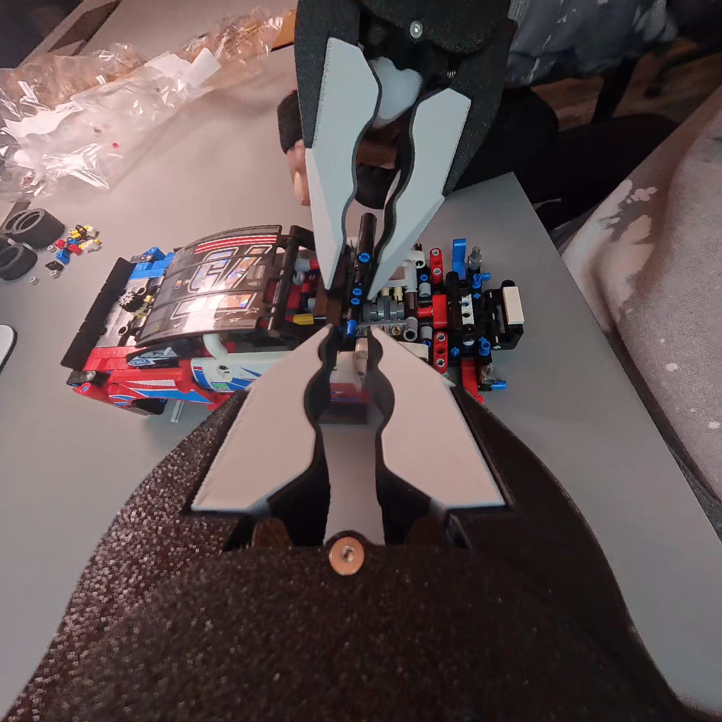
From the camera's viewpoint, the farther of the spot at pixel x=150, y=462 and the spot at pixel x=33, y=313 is the spot at pixel x=33, y=313.
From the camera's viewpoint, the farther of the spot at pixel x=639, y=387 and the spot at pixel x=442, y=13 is the spot at pixel x=639, y=387.
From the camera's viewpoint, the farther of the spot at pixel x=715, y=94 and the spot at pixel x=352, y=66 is the spot at pixel x=715, y=94.
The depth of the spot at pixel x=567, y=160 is 0.331 metres.
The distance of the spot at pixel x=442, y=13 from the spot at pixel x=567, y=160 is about 0.295 metres.
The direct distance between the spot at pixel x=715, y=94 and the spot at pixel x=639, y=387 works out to 0.197 metres.
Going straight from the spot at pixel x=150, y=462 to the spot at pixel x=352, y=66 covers 0.251 metres.
